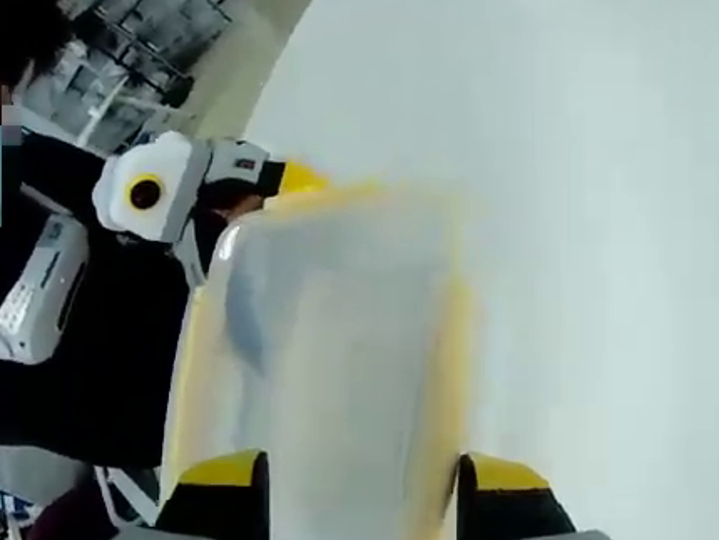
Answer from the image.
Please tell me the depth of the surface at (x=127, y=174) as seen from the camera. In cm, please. The surface at (x=127, y=174) sits about 20.6 cm away.
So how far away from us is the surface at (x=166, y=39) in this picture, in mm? About 3088 mm from the camera.
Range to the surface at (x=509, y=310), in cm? Somewhere near 18.0 cm.
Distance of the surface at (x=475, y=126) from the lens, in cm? It's roughly 23.5 cm from the lens.
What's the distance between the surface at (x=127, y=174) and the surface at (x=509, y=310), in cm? Somewhere around 26.4 cm.
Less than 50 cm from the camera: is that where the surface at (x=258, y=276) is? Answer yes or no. Yes.
